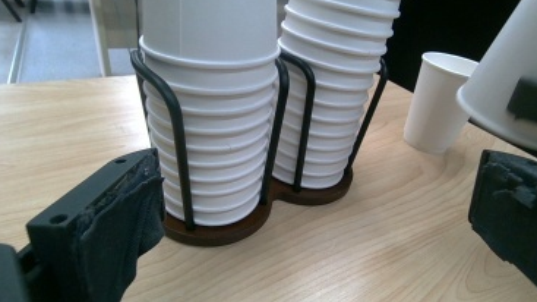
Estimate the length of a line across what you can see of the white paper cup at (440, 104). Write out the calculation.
Physical size ≈ 12.8 cm
Edge pixels: (428, 151), (453, 56)
Size in the image = sqrt((453 - 428)^2 + (151 - 56)^2) = 98 px
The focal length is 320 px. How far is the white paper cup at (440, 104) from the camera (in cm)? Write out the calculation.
Depth = focal length * physical size / size in the image = 320 * 12.8 / 98 = 41.8 cm
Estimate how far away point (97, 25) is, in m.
1.356
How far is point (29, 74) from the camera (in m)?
1.791
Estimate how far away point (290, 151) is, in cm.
27.8
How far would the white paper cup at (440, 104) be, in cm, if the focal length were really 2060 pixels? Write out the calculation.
Depth = focal length * physical size / size in the image = 2060 * 12.8 / 98 = 269.1 cm
